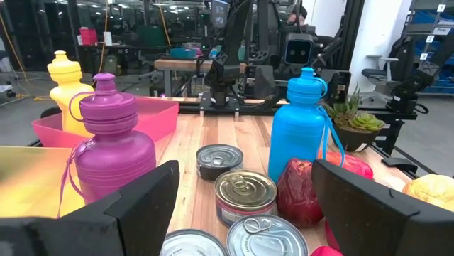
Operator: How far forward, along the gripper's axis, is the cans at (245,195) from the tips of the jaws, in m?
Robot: To be level with the cans at (245,195), the gripper must still advance 0.158 metres.
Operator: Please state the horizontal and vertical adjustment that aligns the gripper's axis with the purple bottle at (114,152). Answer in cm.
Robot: The in-plane displacement from the gripper axis to the purple bottle at (114,152) amounts to 11.0 centimetres left and 3.1 centimetres down.
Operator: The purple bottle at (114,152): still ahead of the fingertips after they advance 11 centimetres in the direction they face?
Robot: No
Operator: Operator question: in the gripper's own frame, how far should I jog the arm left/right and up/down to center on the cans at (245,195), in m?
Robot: The sideways and vertical offset from the gripper's axis to the cans at (245,195) is 0.011 metres right and 0.129 metres down.
